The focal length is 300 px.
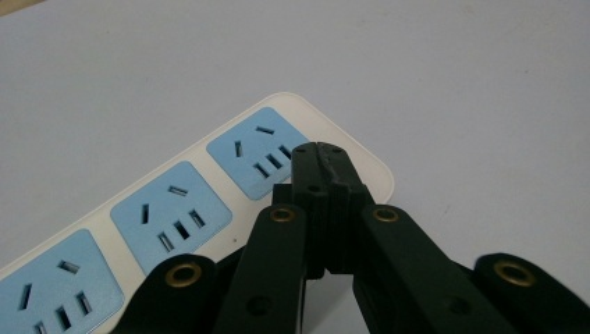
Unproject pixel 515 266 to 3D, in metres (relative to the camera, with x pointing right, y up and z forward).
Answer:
(0.045, -0.020, 0.061)

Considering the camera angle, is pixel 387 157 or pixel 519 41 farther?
pixel 519 41

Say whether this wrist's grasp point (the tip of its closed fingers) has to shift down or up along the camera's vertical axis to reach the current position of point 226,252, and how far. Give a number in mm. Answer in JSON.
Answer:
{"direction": "down", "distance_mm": 27}

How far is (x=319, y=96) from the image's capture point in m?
0.18

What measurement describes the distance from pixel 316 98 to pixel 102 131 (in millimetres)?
122

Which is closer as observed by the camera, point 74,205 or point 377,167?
point 377,167

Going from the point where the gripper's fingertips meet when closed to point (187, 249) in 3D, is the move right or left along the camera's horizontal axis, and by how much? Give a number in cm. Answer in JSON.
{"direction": "left", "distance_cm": 4.6}

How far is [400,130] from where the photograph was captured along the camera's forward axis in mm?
162

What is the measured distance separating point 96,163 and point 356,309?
14.6cm

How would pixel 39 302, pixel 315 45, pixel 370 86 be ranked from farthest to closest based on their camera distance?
pixel 315 45, pixel 370 86, pixel 39 302

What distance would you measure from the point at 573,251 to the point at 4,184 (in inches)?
10.54

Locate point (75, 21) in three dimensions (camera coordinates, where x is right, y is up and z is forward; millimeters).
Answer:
(-162, 107, 221)

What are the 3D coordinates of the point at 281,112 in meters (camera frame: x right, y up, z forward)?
(-0.006, 0.024, 0.133)

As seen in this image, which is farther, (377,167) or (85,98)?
(85,98)

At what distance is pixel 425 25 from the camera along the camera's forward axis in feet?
0.68

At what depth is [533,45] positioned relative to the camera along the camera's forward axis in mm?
194

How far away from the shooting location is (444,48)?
0.637 ft

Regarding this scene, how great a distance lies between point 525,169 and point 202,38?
0.21 metres

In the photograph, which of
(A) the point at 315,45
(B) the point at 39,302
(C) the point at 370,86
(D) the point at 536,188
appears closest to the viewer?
(B) the point at 39,302

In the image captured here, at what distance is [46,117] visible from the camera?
174 millimetres

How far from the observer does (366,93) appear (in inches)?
6.93

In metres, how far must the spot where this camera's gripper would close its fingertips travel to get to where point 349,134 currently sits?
0.06

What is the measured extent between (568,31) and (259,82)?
208mm

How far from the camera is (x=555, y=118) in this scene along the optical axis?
16.3cm

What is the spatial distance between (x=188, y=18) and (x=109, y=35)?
0.06 m

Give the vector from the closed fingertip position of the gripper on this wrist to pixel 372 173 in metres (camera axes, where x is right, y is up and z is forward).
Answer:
(0.020, 0.000, 0.005)

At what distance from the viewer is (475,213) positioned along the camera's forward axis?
0.449 ft
